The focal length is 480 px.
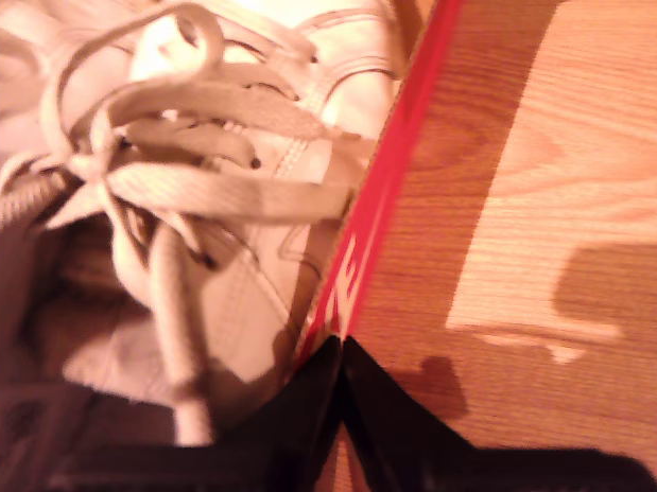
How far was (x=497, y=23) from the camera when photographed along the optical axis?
0.696ft

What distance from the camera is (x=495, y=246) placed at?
18.2cm

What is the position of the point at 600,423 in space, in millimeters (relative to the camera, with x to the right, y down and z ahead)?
(88, 58, 156)

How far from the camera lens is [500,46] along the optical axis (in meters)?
0.208

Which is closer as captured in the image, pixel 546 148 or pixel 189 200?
pixel 189 200

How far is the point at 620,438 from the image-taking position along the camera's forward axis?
0.503ft

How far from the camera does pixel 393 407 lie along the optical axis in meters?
0.091

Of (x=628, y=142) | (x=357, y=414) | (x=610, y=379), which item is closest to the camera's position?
(x=357, y=414)

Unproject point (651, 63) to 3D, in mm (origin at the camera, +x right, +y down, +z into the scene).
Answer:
(127, -72, 188)

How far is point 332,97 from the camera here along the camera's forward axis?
165 mm

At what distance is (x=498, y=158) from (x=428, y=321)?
72 mm

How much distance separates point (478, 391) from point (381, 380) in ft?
0.265

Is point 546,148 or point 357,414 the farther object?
point 546,148

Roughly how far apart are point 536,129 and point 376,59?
0.072m

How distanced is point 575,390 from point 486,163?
9.0cm

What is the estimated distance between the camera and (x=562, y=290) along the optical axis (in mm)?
171

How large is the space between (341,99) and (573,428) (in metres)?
0.134

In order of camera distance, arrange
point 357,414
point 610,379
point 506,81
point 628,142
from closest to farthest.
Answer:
point 357,414, point 610,379, point 628,142, point 506,81

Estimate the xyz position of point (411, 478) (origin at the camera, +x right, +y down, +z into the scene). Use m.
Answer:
(0.010, 0.029, 0.060)

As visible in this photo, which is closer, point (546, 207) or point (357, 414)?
point (357, 414)

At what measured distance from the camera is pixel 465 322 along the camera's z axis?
6.95 inches

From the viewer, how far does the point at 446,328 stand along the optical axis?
17.8 cm

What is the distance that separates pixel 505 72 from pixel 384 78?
67mm
